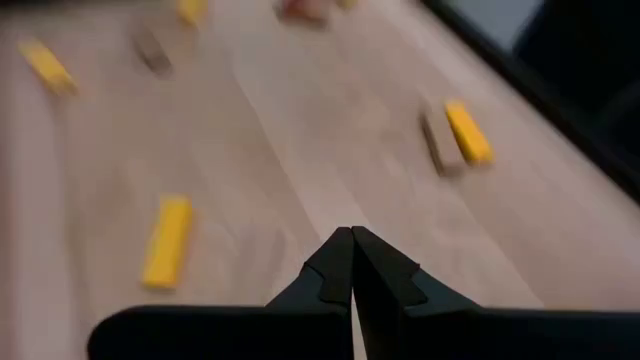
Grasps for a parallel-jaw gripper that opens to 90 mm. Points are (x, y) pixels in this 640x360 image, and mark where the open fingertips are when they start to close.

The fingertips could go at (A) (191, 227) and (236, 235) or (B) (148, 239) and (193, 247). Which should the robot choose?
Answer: B

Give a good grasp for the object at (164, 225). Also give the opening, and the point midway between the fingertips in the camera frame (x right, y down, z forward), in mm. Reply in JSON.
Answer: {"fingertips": [[144, 243], [197, 244]], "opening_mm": 44, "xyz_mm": [-126, 52, 269]}

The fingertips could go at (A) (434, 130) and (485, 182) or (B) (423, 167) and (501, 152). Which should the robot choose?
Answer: B

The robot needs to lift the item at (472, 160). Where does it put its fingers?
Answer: [[414, 145], [478, 121]]

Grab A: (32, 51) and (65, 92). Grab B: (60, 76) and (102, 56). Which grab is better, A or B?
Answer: A

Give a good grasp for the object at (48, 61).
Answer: [[29, 78], [70, 61]]

